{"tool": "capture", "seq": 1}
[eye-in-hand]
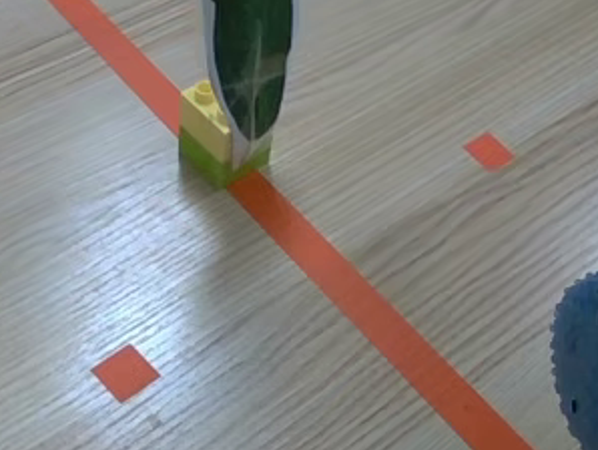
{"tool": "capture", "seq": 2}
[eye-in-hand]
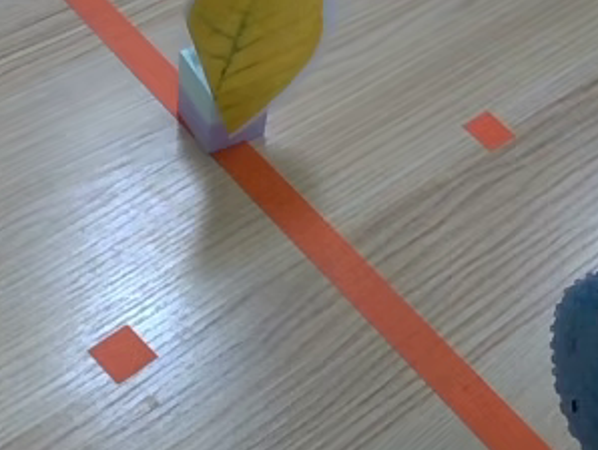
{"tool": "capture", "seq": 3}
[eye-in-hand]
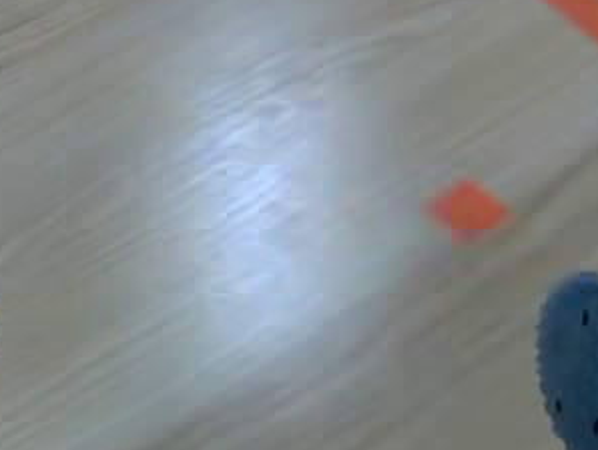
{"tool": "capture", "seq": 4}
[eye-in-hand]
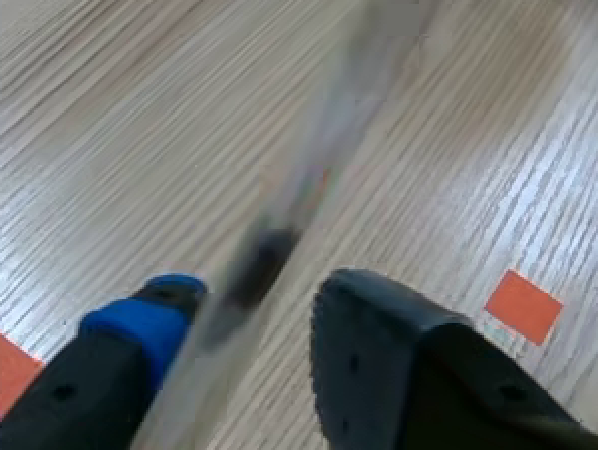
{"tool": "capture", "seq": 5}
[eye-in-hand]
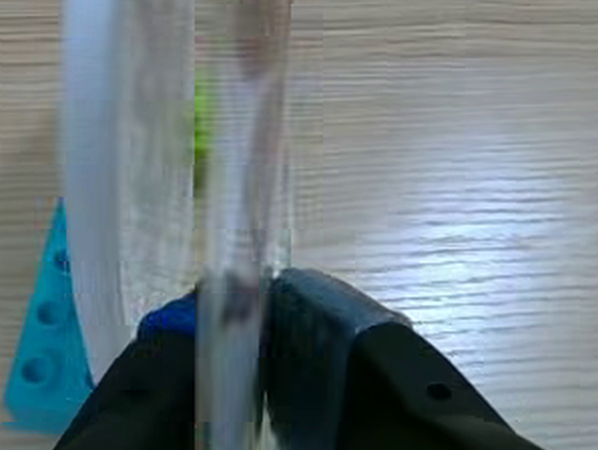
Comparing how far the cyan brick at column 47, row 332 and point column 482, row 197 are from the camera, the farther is point column 482, row 197.
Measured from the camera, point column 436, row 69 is 0.30 m away.
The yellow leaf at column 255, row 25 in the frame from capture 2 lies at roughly 0.32 m from the camera.
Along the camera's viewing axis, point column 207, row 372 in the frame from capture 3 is 0.25 m out.
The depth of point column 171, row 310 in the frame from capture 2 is 0.32 m.
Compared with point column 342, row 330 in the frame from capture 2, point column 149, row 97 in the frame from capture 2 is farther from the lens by 0.06 m.
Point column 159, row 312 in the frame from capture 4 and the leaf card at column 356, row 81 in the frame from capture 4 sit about 0.19 m from each other.
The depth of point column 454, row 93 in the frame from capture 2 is 0.42 m.
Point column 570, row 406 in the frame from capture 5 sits 0.23 m from the camera.
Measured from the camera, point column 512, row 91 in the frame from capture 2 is 0.43 m away.
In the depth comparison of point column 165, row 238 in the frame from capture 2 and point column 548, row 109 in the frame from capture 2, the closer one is point column 165, row 238 in the frame from capture 2.
